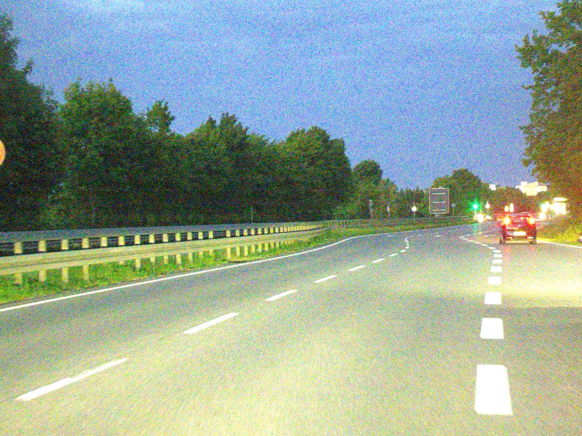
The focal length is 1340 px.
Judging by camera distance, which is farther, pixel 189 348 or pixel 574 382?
pixel 189 348

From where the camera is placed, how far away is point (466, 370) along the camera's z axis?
1269cm

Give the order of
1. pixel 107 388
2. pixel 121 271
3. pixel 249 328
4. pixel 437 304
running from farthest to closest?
1. pixel 121 271
2. pixel 437 304
3. pixel 249 328
4. pixel 107 388

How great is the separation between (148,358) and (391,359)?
8.12 ft

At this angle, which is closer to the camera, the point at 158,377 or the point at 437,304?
the point at 158,377

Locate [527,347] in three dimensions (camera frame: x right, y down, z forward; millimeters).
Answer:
(2601, 1422, 14747)

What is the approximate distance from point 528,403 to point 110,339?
6.52 meters

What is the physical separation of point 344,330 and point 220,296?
662 centimetres

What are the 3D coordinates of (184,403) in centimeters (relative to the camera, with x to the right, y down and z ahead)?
(-83, 144, 1055)

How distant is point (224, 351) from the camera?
1435 centimetres

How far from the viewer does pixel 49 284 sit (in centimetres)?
2474

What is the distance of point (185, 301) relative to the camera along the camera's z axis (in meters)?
22.0

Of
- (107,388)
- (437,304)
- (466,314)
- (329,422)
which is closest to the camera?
(329,422)

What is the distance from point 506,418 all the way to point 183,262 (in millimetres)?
24716

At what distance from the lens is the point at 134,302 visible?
21880 mm

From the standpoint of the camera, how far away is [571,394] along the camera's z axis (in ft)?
36.6

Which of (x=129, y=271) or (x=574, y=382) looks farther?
(x=129, y=271)

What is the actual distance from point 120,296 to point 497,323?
24.7ft

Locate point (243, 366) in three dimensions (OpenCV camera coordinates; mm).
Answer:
(-460, 1429, 13024)

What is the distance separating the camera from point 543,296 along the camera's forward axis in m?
23.2

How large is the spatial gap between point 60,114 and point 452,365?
6087 cm

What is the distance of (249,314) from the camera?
19.3 m

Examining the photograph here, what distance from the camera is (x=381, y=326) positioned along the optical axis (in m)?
17.5
